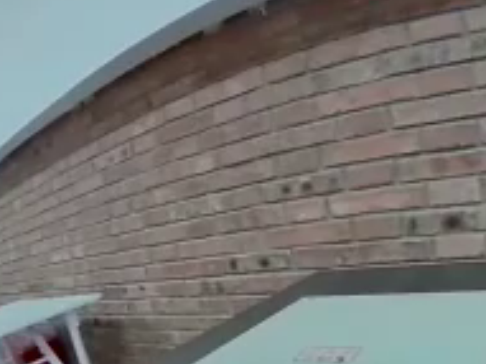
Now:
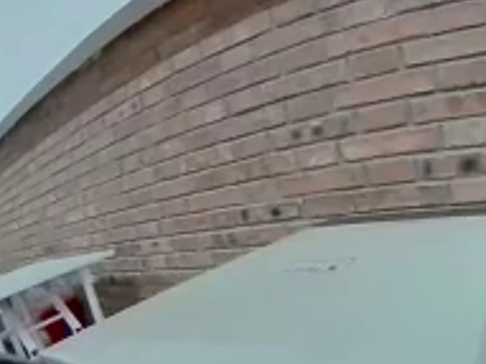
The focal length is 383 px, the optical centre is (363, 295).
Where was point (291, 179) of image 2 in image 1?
[280, 231]
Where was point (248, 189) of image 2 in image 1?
[237, 239]
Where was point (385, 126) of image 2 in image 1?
[372, 184]
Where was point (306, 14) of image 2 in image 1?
[298, 72]
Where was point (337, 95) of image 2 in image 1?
[326, 153]
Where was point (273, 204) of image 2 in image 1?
[262, 255]
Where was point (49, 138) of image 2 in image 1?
[37, 177]
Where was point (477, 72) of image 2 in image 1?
[460, 135]
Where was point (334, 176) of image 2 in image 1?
[322, 231]
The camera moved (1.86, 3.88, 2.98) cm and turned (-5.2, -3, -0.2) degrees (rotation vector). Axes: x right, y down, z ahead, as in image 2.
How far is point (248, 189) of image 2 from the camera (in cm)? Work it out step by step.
Match in image 1: (237, 239)
Lens distortion: too large to triangulate
Estimated depth ≈ 99.2 cm
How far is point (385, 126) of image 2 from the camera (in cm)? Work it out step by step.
Match in image 1: (372, 184)
Lens distortion: too large to triangulate
Estimated depth ≈ 78.5 cm
